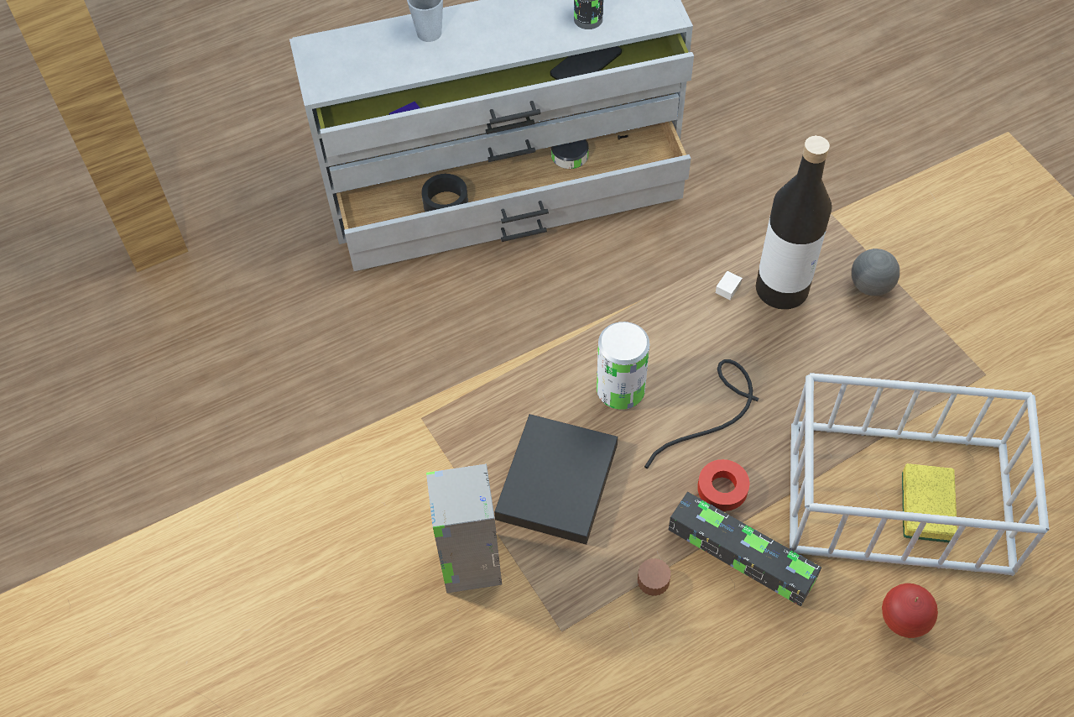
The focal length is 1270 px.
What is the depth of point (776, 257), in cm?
170.9
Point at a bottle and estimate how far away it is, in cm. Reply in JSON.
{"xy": [795, 232], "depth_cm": 164.9}
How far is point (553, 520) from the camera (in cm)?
159.8
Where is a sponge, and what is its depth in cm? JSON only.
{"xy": [929, 499], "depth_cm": 160.4}
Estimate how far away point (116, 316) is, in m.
2.783
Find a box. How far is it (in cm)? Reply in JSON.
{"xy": [556, 478], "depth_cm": 163.0}
